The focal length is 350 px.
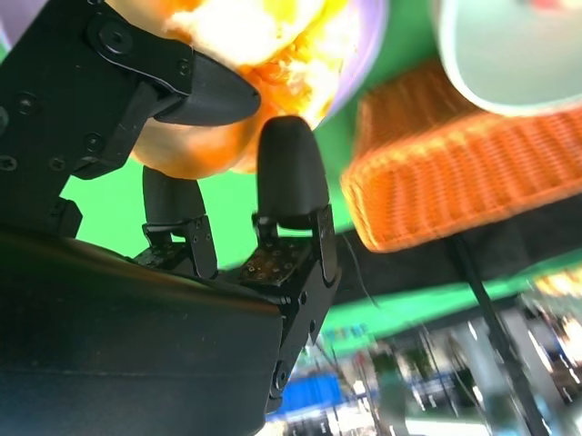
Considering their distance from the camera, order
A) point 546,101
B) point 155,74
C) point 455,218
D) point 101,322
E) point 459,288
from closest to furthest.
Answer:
1. point 101,322
2. point 155,74
3. point 546,101
4. point 455,218
5. point 459,288

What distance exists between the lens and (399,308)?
0.895 metres

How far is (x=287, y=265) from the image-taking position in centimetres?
10.8

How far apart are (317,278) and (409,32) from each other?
21.8 centimetres

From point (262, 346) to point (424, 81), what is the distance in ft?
0.833

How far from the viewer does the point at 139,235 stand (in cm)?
40.1

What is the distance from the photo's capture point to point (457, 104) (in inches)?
9.13

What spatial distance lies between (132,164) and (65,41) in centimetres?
25.5

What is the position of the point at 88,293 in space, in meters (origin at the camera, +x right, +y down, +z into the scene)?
(-0.031, 0.011, 0.051)

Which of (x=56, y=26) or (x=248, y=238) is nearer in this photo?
(x=56, y=26)

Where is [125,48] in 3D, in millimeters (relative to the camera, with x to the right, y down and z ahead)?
(-34, -33, 69)

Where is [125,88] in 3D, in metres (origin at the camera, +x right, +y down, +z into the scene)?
(-0.034, -0.026, 0.070)

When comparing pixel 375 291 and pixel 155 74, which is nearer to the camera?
pixel 155 74

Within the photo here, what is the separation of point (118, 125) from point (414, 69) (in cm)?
26.5

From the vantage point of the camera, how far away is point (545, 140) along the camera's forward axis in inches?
14.37

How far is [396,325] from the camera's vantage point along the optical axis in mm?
1090

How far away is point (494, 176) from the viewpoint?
36.8cm

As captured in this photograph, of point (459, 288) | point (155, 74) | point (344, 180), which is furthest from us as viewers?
point (459, 288)

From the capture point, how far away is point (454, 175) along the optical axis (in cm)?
37.5

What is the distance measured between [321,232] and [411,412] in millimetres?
1541

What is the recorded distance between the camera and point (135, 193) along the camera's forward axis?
329 mm

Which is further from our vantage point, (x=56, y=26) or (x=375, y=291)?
(x=375, y=291)

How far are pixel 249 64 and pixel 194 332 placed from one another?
0.091 m
